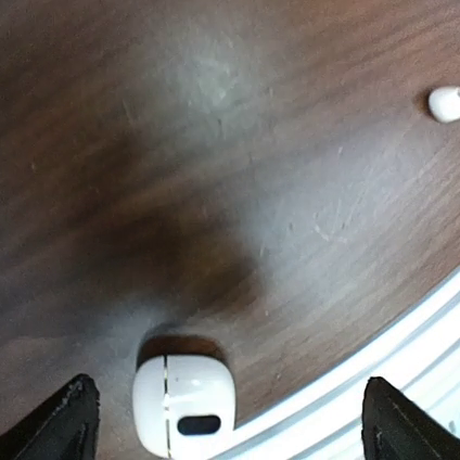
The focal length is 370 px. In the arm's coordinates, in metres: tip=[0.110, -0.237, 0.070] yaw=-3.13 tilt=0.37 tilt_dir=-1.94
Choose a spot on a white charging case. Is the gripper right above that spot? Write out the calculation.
White charging case: at (184, 394)
Going straight down, the gripper lands at: (209, 319)
Gap right in the picture ≈ -0.012 m
Gap up in the picture ≈ -0.025 m
Picture right, in the arm's axes = (cos(yaw), sin(yaw)) = (cos(-3.13), sin(-3.13)) = (-1.000, -0.012)
Picture up, in the arm's axes = (-sin(yaw), cos(yaw)) = (0.012, -1.000)
Move = gap right × picture right + gap up × picture up = -0.012 × (-1.000, -0.012) + (-0.025) × (0.012, -1.000) = (0.012, 0.025) m
New position = tip + move = (0.110, -0.237) + (0.012, 0.025) = (0.122, -0.212) m
Distance to move = √(0.012² + 0.025²) = 0.028 m
Lined up (within 0.02 m)? 0.028 ≥ 0.02, so no
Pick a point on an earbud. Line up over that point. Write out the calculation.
Earbud: at (449, 104)
Going straight down, the gripper lands at: (209, 319)
Gap right in the picture ≈ 0.111 m
Gap up in the picture ≈ 0.099 m
Picture right, in the arm's axes = (cos(yaw), sin(yaw)) = (cos(-3.13), sin(-3.13)) = (-1.000, -0.012)
Picture up, in the arm's axes = (-sin(yaw), cos(yaw)) = (0.012, -1.000)
Move = gap right × picture right + gap up × picture up = 0.111 × (-1.000, -0.012) + 0.099 × (0.012, -1.000) = (-0.110, -0.100) m
New position = tip + move = (0.110, -0.237) + (-0.110, -0.100) = (0.000, -0.337) m
Distance to move = √((-0.110)² + (-0.100)²) = 0.149 m
Lined up before moving (within 0.02 m)? 0.149 ≥ 0.02, so no
